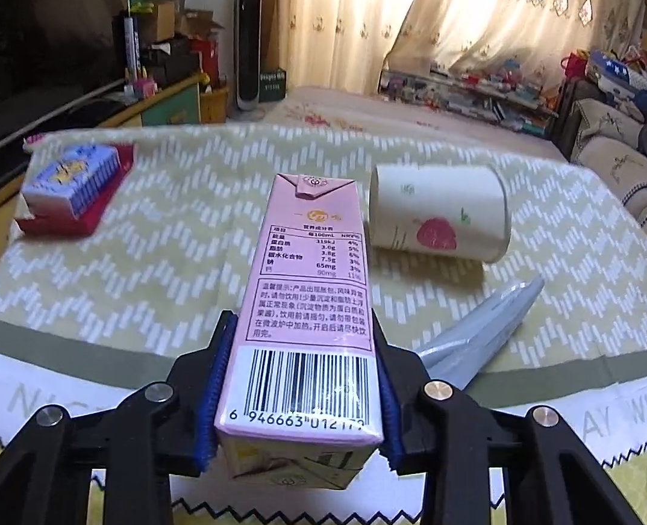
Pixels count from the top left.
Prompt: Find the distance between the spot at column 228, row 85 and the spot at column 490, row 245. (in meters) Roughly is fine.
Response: That's roughly 2.26m.

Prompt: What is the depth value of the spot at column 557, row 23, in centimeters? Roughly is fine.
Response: Maybe 185cm.

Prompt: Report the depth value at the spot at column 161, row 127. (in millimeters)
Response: Its depth is about 300mm.

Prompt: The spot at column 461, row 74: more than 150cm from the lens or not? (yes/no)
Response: Yes.

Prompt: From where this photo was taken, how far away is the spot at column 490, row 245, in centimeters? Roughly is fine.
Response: The spot at column 490, row 245 sits about 21cm away.

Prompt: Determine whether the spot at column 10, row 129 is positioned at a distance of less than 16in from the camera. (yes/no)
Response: No.

